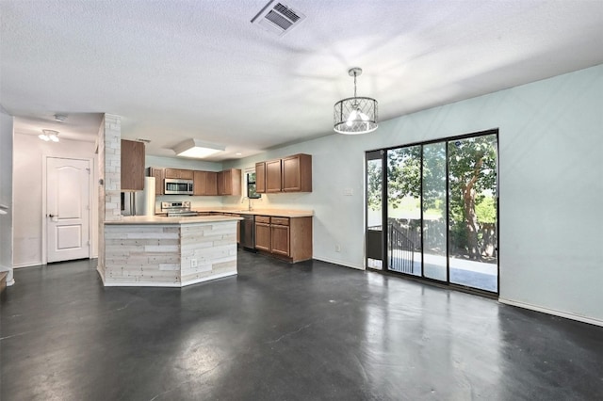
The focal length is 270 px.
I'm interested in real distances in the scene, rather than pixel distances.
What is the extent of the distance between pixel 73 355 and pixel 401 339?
271 cm

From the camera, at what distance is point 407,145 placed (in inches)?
164

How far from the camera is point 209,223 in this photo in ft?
13.8

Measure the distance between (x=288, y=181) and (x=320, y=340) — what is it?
12.8 ft

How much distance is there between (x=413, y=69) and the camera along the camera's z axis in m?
2.64

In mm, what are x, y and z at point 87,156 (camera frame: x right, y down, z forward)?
(-4446, -909, 5613)

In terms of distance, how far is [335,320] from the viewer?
2775 mm

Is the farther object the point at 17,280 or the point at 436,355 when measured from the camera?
the point at 17,280

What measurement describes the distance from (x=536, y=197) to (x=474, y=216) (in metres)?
0.70

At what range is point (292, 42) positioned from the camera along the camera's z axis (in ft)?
7.11

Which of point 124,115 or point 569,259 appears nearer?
point 569,259

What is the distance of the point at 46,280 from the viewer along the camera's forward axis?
4.13m

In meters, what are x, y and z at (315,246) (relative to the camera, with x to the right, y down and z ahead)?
(0.28, 0.95, 5.64)

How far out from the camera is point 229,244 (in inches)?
176

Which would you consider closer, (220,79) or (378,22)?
(378,22)

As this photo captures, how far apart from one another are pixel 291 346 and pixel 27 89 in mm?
3959

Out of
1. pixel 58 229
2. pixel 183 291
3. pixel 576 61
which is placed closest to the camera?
pixel 576 61

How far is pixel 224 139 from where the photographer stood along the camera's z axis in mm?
5605

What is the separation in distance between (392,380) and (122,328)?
8.06ft

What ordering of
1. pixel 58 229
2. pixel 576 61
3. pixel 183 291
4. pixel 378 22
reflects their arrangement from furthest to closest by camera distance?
1. pixel 58 229
2. pixel 183 291
3. pixel 576 61
4. pixel 378 22

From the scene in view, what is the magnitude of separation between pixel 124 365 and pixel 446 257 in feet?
12.5

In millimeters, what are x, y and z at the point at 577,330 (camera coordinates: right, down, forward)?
(2568, 1216, 2521)

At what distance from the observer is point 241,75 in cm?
276
